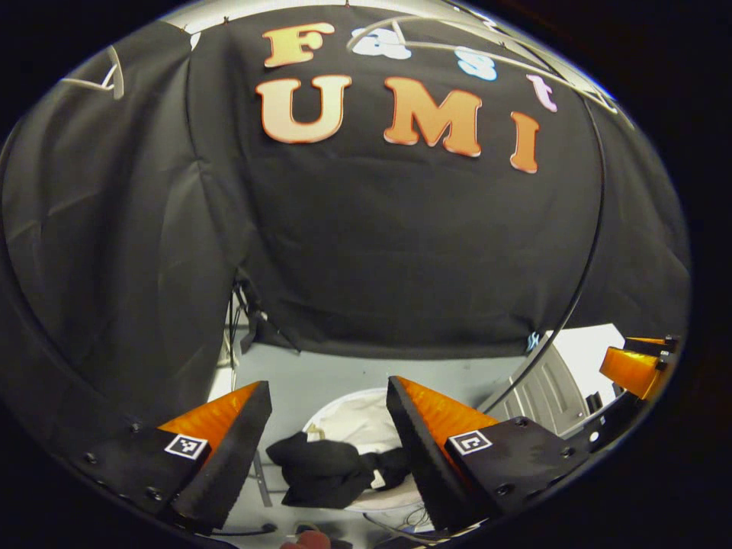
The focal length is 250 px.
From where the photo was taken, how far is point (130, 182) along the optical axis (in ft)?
1.257

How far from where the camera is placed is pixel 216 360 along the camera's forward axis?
0.813m

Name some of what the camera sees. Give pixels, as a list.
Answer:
- dark garment (325,471)
- white laundry hamper (364,415)

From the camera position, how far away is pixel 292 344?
39.94 inches

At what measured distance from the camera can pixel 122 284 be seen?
1.390ft

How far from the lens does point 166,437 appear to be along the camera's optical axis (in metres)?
0.048

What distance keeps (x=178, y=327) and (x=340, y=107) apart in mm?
995

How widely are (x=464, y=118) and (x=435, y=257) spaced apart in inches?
23.56

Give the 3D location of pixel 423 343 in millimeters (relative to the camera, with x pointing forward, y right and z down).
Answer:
(1105, 285, 369)

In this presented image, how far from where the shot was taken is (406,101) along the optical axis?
1.938ft

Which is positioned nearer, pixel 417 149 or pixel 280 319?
pixel 417 149

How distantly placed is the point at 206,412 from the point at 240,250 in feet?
2.818

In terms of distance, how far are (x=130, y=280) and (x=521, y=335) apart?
5.214 feet

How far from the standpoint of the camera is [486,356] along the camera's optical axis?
1046 mm

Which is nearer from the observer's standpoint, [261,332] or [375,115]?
[375,115]

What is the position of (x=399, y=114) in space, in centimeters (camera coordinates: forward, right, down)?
(62.0, 13.6, -57.5)

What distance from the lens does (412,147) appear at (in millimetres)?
683
